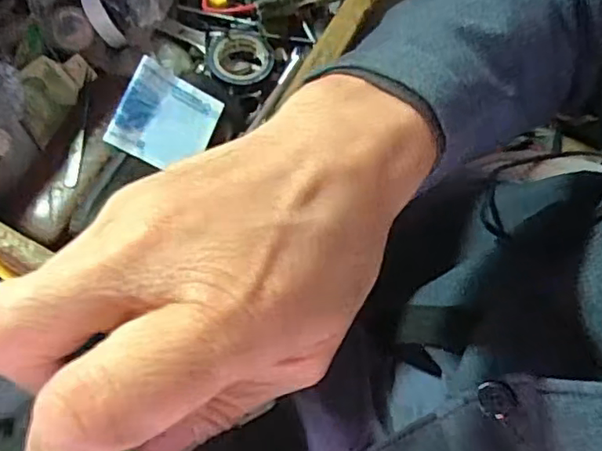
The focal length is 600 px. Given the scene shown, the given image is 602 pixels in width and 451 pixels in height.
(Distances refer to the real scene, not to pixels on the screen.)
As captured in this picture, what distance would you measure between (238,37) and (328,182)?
1.101 ft

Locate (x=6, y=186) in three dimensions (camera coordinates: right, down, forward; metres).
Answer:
(-0.216, -0.028, 0.434)

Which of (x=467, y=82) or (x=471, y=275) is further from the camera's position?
(x=471, y=275)

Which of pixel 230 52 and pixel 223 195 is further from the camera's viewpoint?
pixel 230 52

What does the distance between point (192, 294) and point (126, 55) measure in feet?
1.358

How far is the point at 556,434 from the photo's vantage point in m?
0.254

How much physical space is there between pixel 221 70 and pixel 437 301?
0.816 ft

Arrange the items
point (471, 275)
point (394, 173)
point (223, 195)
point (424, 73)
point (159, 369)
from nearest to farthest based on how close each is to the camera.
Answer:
point (159, 369), point (223, 195), point (394, 173), point (424, 73), point (471, 275)

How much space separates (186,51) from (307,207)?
37.3 centimetres

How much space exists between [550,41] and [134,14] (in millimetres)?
346

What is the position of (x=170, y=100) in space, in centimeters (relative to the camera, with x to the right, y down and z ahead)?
(-9.5, -9.1, 43.4)

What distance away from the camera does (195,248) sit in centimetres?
15.4

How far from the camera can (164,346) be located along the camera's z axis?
5.52 inches

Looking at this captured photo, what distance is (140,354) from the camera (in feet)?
0.455

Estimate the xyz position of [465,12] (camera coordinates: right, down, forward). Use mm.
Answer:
(74, -96, 269)

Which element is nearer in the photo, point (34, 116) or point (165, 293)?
point (165, 293)

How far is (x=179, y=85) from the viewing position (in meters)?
0.440

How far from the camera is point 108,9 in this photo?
1.609ft

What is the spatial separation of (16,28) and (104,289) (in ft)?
1.287

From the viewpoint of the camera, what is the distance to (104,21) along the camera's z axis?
495mm

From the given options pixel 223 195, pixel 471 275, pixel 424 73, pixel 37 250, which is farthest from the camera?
pixel 471 275

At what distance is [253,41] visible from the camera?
0.498 metres

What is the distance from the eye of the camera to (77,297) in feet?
0.478
